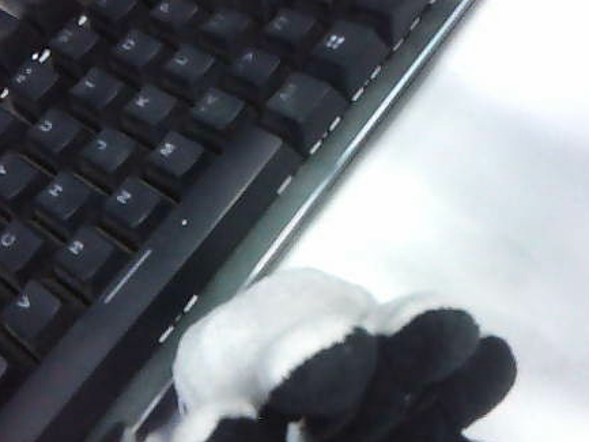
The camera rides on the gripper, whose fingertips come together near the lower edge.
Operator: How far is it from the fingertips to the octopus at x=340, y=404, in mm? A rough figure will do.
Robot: Right now, the octopus at x=340, y=404 is 29 mm from the gripper tips.
